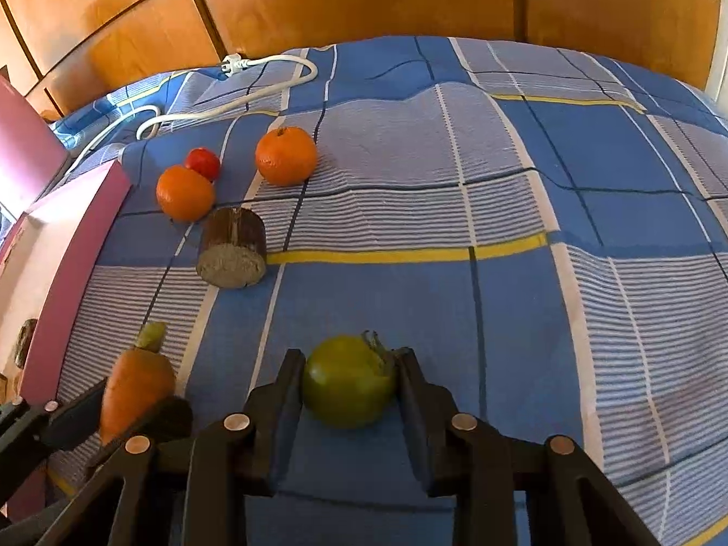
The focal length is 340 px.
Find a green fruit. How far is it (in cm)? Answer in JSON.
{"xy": [348, 381], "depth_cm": 9.5}
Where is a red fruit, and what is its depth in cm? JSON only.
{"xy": [200, 160], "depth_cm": 20.2}
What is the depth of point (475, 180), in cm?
16.6
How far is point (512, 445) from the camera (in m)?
0.07
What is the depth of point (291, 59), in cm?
30.5
